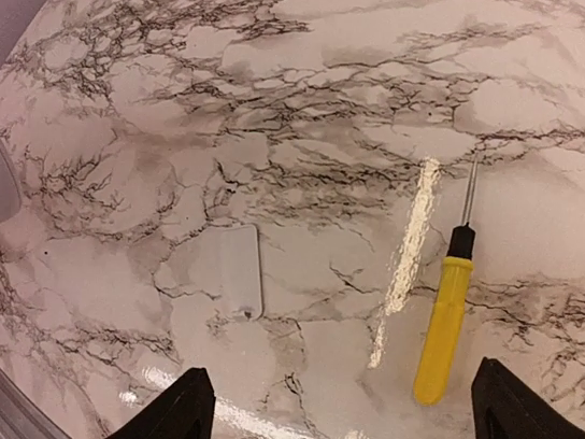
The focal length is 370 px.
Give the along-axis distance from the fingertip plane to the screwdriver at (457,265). 9.2 cm forward.
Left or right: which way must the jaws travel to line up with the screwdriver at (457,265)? From what I can see, right.
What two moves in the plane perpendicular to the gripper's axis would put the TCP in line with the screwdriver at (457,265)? It's 6.3 cm right and 2.9 cm down in the gripper's frame.
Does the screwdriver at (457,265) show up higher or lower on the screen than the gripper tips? In the image, the screwdriver at (457,265) appears higher than the gripper tips.
